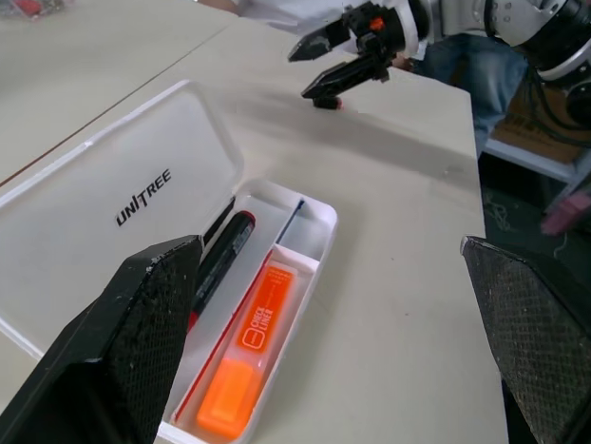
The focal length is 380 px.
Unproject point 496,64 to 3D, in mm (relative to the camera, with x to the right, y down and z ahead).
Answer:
(452, -355, 826)

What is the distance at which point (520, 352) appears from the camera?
2.99 inches

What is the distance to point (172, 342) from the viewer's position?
0.261 ft

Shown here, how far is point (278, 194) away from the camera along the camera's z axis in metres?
0.325

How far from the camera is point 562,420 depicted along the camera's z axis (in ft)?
0.211

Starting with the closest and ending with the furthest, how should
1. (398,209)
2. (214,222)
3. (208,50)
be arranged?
(214,222) < (398,209) < (208,50)

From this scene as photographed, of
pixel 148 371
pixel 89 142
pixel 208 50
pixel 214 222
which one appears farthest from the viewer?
pixel 208 50

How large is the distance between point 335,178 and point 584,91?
23.8 cm

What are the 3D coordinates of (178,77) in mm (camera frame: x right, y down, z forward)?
(-141, -174, 447)

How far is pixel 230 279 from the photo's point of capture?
27.0 centimetres

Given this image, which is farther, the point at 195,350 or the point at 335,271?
the point at 335,271

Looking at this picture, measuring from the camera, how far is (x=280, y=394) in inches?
8.71

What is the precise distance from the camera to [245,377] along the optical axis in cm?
20.8

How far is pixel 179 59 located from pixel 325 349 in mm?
413

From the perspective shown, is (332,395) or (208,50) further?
(208,50)

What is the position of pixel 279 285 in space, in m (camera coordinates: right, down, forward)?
(-0.010, 0.043, 0.254)

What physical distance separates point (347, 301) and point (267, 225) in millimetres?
90

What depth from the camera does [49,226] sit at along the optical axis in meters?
0.185

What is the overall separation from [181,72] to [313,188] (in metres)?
0.240

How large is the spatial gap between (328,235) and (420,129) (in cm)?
24.9

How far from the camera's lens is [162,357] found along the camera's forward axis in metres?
0.074

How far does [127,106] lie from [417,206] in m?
0.315

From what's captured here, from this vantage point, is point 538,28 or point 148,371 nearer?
point 148,371
